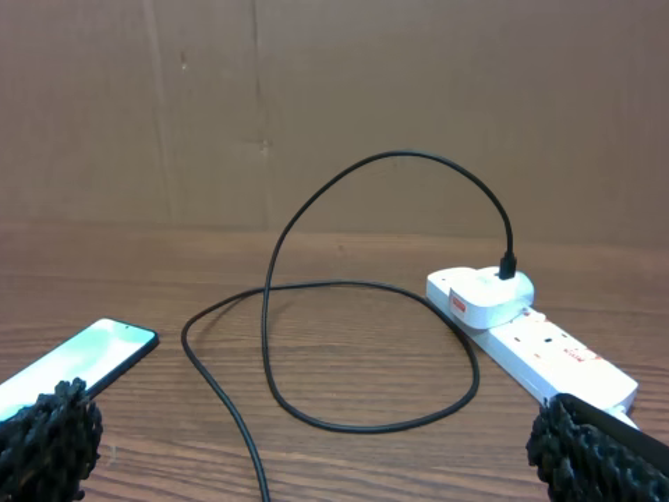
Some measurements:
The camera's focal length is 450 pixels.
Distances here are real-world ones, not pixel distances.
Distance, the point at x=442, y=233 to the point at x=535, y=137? Around 16.7 cm.
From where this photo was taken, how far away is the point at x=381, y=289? Around 50.0 cm.
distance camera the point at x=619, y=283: Around 50.4 cm.
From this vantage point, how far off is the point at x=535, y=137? Around 56.0 cm.
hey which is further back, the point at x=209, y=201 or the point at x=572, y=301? The point at x=209, y=201.
